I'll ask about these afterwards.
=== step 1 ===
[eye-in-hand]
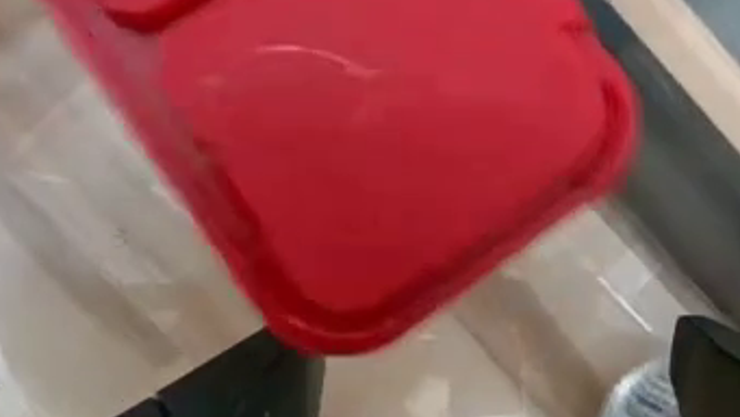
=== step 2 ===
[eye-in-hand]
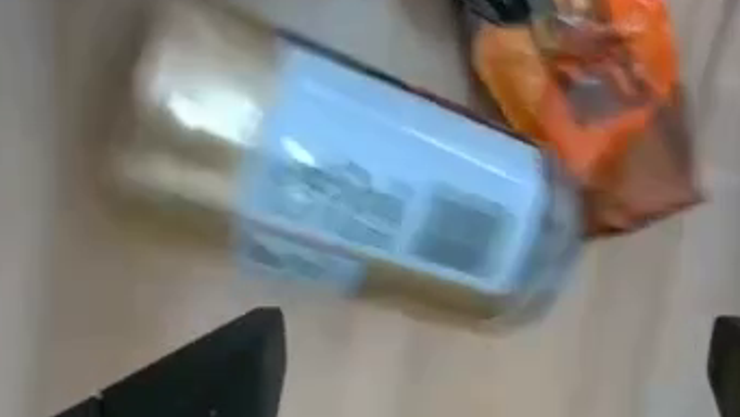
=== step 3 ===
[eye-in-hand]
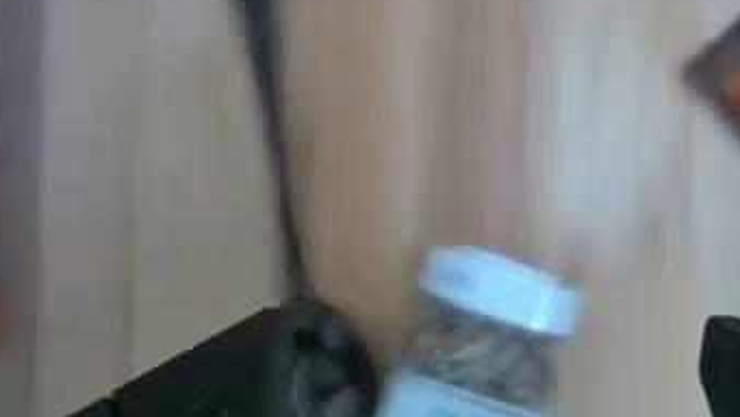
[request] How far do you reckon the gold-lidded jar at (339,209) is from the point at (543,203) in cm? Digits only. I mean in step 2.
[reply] 5.4
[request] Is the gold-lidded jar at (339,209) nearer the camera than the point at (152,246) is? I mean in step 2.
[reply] yes
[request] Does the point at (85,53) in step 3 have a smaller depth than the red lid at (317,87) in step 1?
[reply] no
